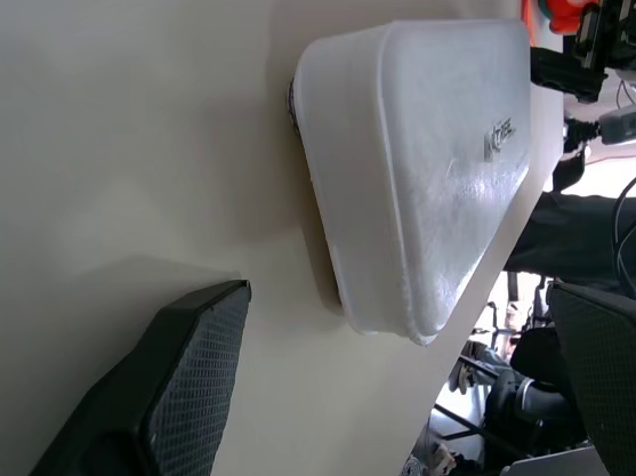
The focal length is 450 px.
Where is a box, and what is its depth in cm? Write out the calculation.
Pixel: (423, 160)
Edges: (410, 21), (415, 341)
Size in pixels = √((415 - 410)² + (341 - 21)²) = 320 px
Actual size ≈ 7.9 cm
Distance = focal length × actual size / size in pixels = 450 × 7.9 / 320 = 11.1 cm
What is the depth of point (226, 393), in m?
0.08
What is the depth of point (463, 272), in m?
0.14
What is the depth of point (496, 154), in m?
0.17
